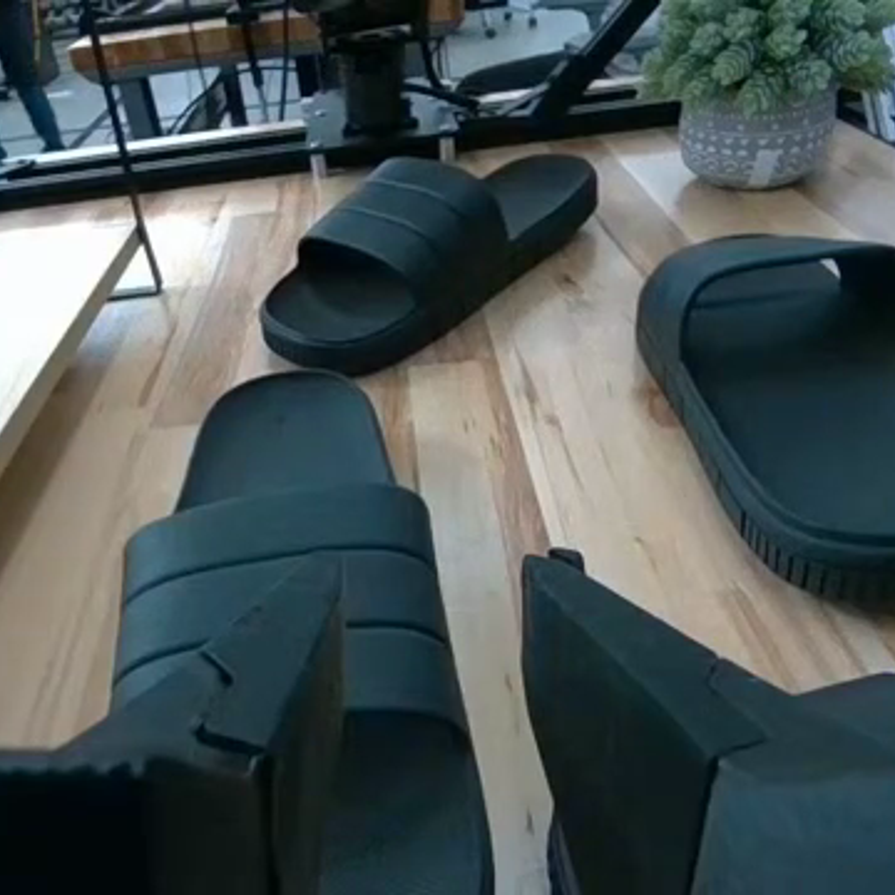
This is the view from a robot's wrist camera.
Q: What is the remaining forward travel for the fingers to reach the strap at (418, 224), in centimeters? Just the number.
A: 33.3
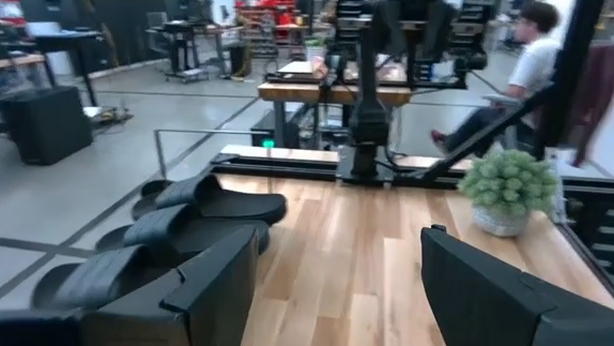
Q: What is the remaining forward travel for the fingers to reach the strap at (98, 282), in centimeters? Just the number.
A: 21.7
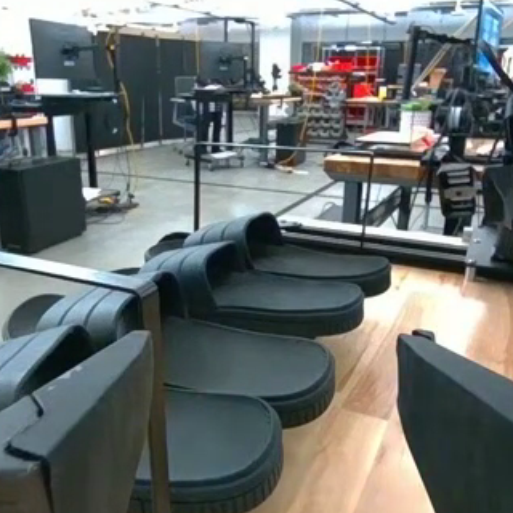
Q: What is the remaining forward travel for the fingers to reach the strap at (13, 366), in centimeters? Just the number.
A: 14.4
